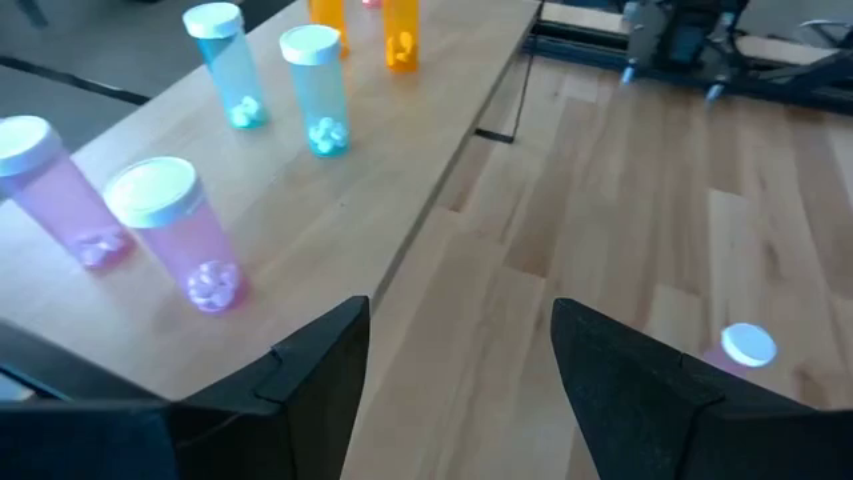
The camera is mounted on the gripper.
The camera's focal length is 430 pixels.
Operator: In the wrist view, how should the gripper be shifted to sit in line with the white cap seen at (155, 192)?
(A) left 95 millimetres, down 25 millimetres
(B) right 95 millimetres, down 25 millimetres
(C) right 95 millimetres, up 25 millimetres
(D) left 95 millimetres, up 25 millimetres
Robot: D
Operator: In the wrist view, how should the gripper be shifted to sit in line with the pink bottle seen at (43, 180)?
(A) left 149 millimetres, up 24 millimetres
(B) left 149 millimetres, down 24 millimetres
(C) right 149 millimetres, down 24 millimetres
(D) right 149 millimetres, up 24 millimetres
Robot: A
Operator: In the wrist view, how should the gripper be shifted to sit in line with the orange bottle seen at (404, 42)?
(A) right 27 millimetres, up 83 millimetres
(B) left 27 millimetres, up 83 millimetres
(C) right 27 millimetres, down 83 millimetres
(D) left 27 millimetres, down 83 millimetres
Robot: B
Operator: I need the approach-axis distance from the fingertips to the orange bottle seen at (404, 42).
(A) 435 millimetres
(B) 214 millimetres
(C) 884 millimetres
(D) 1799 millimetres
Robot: B
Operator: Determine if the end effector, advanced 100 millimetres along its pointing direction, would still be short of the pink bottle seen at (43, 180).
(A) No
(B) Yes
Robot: A
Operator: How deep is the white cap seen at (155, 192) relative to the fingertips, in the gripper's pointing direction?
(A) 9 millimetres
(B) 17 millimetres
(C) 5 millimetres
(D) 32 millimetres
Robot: D
